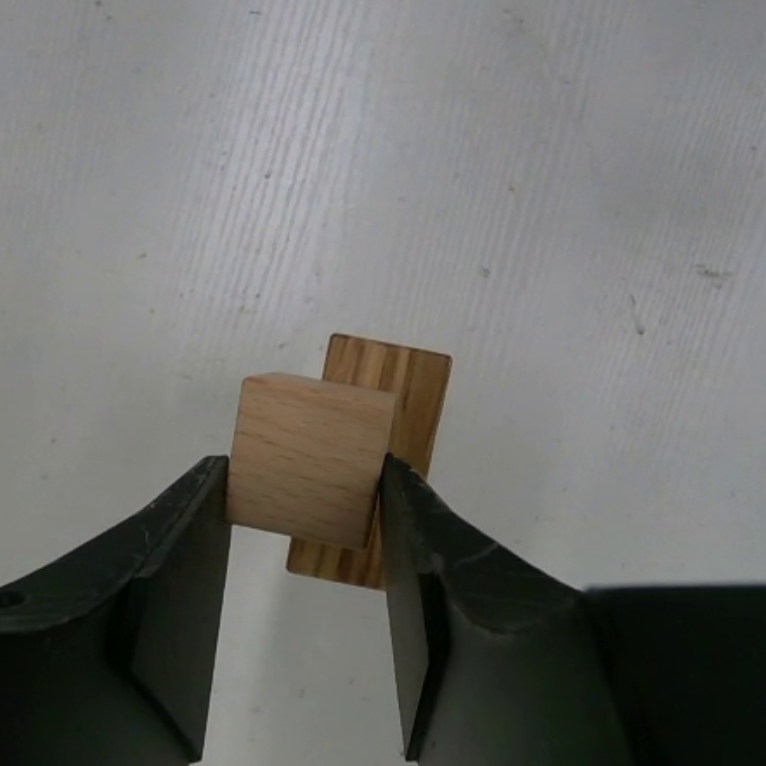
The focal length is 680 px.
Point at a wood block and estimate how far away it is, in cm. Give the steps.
Position in the image: (311, 441)
Endpoints: (293, 536), (321, 381)
Size in the image = sqrt((321 - 293)^2 + (536 - 381)^2) = 158 px
Physical size: about 3.1 cm
Depth = focal length * physical size / size in the image = 680 * 3.1 / 158 = 13.3 cm
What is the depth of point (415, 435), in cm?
16.2
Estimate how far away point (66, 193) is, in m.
0.260
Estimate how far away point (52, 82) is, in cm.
25.6
